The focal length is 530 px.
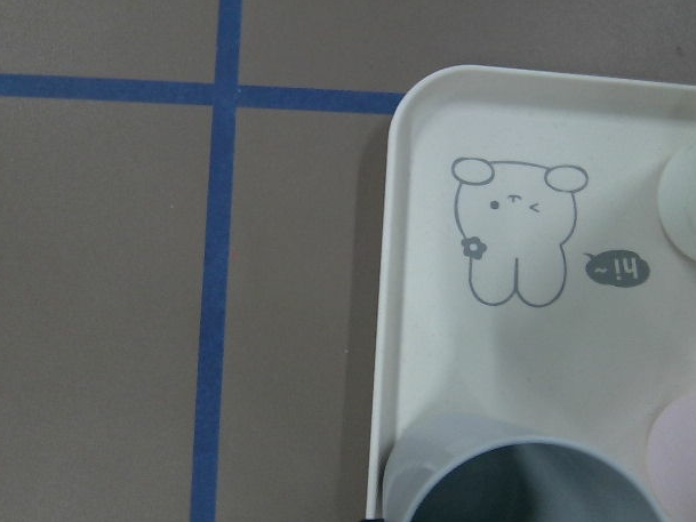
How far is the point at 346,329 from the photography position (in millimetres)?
217

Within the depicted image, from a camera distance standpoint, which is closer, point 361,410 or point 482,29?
point 361,410

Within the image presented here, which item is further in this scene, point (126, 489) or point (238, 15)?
point (238, 15)

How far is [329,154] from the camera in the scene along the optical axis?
225 mm

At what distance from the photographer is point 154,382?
0.21 m

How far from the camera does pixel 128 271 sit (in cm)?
21.6

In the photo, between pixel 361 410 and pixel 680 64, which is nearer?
pixel 361 410

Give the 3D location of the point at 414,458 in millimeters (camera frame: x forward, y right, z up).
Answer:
(190, 24, -71)

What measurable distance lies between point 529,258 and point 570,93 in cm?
7.4

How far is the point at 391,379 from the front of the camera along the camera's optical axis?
0.21 meters

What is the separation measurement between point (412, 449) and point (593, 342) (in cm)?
9.0

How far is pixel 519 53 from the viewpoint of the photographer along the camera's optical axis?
23.5 cm

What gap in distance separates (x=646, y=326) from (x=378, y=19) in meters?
0.17

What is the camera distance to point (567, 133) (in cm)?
23.0

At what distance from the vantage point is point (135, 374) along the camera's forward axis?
0.693 ft

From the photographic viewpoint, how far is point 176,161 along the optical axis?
0.22 m

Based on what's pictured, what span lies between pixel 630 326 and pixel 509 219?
0.07 metres

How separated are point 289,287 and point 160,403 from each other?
0.07 m

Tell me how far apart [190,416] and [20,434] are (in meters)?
0.07

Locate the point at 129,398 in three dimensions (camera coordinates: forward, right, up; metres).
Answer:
(0.210, -0.086, -0.054)

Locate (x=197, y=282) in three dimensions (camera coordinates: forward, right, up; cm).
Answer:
(21.7, -6.1, -0.9)
